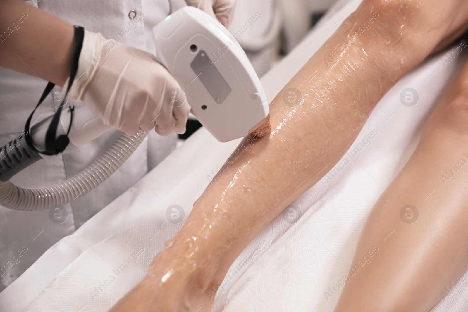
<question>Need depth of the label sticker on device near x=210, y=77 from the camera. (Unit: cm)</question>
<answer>44.4 centimeters.</answer>
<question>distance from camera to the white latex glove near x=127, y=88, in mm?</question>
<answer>455 millimeters.</answer>
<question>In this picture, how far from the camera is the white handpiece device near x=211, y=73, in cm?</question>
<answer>44.2 centimeters.</answer>
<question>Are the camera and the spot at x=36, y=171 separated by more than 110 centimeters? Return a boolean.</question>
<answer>False</answer>
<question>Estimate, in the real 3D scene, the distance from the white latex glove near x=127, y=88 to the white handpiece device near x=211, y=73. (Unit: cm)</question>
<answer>9.1 centimeters.</answer>
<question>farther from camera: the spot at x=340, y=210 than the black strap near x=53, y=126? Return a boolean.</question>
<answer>True</answer>
